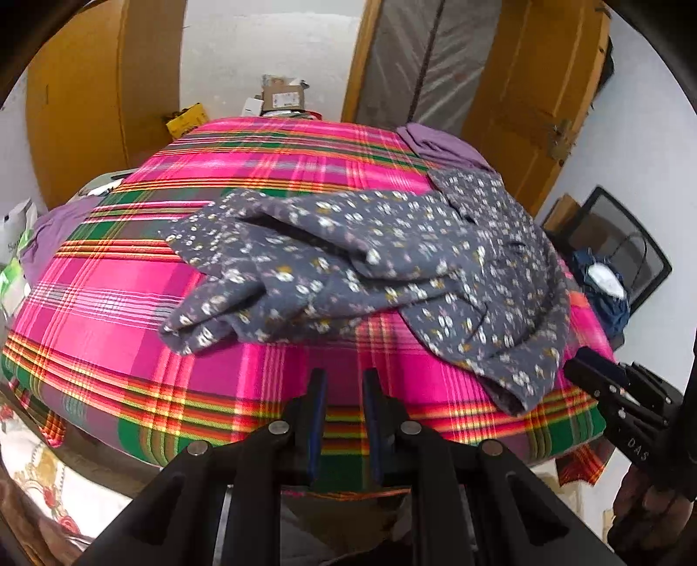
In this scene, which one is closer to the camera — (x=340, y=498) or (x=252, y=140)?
(x=340, y=498)

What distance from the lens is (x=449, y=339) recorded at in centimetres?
19.0

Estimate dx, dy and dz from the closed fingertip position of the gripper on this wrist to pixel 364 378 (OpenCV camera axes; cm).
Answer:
(0.9, -0.4, -2.2)

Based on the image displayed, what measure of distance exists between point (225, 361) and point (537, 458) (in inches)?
9.77

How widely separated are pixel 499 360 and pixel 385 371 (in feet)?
0.263

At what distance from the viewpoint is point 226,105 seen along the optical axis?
109.8 cm

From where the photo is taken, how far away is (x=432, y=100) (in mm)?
1316

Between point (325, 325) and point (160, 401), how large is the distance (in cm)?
12.7

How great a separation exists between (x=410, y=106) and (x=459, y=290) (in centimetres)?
176.9

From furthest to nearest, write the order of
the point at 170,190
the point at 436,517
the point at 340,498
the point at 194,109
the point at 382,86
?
the point at 382,86 > the point at 194,109 > the point at 170,190 > the point at 340,498 > the point at 436,517

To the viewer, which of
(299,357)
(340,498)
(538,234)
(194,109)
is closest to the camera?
(340,498)

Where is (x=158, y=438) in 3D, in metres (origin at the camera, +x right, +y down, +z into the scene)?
(-0.119, 0.086, 0.123)

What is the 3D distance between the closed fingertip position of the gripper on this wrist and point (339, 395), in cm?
4.2

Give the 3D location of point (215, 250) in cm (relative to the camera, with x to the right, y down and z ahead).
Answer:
(-11.9, -5.0, 22.1)

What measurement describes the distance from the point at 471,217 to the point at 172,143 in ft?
1.975

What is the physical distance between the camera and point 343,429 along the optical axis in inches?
5.96

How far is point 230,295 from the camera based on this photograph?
13.4 cm

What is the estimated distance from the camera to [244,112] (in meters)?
1.151

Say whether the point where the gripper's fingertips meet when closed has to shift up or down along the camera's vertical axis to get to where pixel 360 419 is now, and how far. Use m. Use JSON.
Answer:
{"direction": "down", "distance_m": 0.037}

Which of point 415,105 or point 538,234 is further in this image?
point 415,105

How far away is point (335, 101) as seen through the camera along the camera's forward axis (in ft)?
3.772

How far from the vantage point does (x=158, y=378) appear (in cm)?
14.8

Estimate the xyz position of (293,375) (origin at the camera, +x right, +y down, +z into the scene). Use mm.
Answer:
(-34, 47, 169)

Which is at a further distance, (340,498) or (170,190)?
(170,190)

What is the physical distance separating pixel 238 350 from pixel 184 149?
1.536ft

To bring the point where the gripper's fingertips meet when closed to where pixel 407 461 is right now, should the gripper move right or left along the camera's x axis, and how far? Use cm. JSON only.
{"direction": "right", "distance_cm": 1.8}

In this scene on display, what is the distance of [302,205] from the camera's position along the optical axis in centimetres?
15.5
